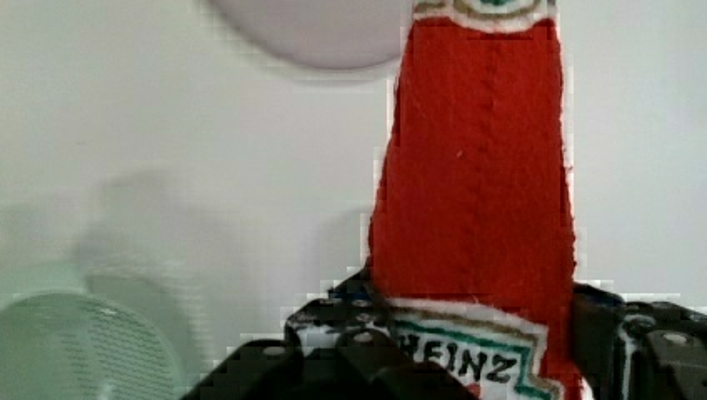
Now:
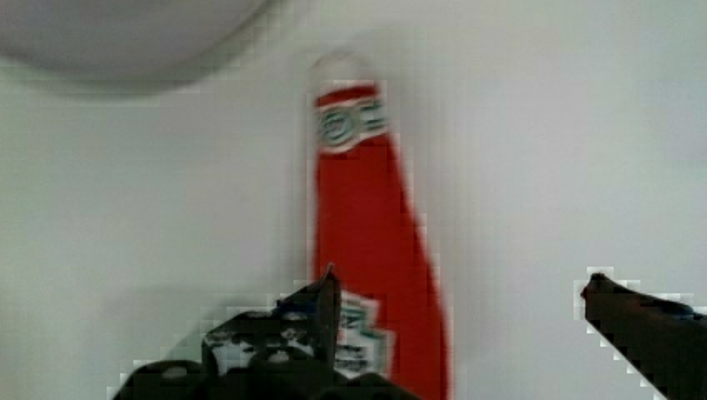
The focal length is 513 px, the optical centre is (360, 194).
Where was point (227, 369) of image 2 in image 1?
on the gripper
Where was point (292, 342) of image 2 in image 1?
on the gripper
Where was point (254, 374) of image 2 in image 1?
on the gripper
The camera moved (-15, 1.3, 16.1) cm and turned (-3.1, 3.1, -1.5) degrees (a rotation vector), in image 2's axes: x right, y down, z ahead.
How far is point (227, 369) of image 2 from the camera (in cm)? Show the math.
In image 1: it moves with the camera, so can't triangulate
Estimated depth ~ 10.3 cm
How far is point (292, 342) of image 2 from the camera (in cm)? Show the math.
In image 1: it moves with the camera, so can't triangulate
Estimated depth ~ 10.7 cm
